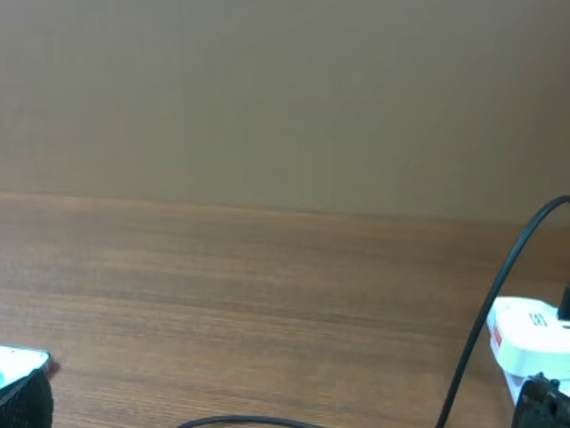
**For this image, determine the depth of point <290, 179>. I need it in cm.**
That's 63.9 cm.

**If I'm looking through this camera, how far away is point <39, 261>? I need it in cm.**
Somewhere near 51.9 cm.

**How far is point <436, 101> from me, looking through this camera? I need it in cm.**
Somewhere near 57.5 cm.

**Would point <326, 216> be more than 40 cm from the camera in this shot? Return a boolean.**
True

